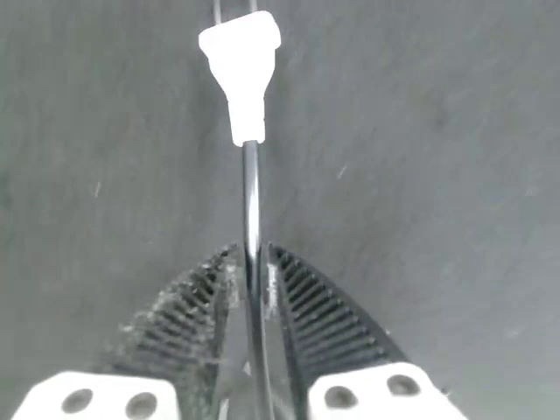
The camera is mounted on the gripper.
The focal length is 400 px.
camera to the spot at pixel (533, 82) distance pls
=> Approx. 19.1 cm.
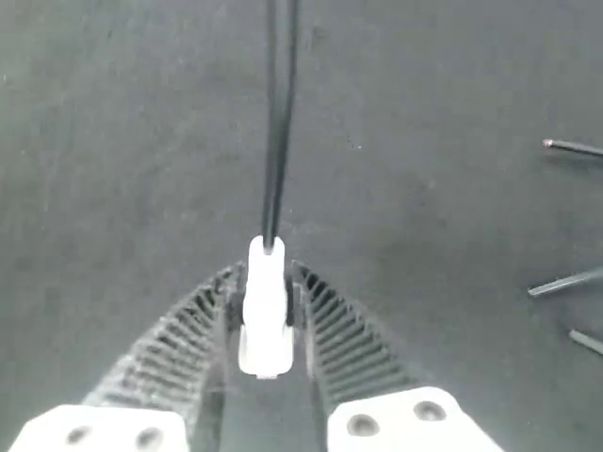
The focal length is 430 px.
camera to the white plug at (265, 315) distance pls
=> Approx. 11.7 cm.
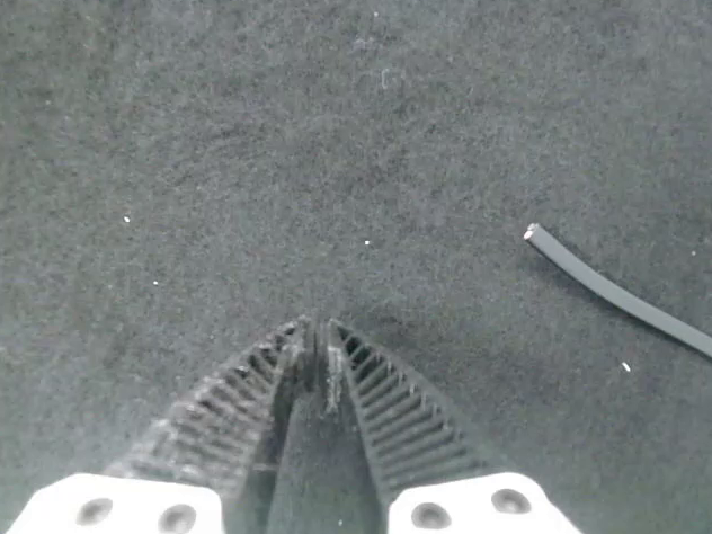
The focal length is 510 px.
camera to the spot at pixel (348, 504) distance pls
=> Approx. 13.6 cm.
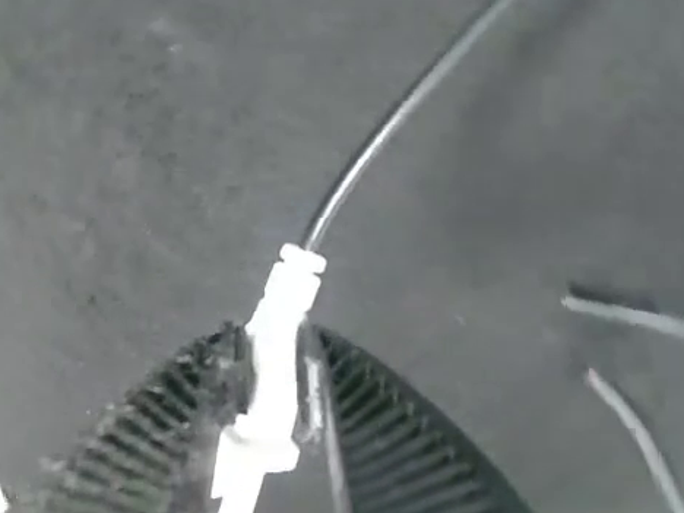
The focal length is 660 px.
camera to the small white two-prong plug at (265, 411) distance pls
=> Approx. 12.5 cm.
